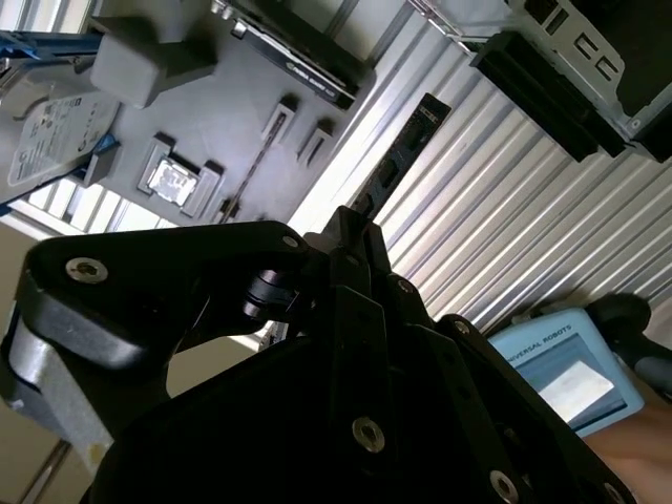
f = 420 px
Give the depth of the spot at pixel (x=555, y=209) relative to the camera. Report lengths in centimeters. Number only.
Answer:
40.2
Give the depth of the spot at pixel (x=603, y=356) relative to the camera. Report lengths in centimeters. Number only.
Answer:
44.7
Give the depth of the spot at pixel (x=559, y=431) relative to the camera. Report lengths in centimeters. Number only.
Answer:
8.8
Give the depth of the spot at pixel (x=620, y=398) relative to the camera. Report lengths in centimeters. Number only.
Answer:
48.7
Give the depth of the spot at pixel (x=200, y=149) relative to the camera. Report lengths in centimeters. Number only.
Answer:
36.4
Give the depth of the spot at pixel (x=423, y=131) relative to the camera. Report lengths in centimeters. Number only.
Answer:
14.3
